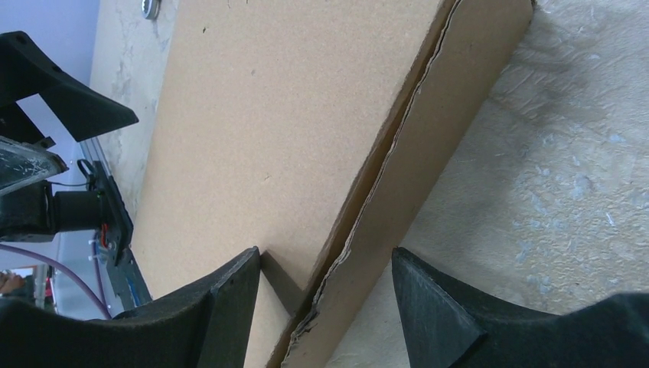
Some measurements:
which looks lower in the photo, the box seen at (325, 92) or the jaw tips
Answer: the jaw tips
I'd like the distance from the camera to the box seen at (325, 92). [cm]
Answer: 12.1
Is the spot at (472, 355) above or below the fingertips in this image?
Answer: below
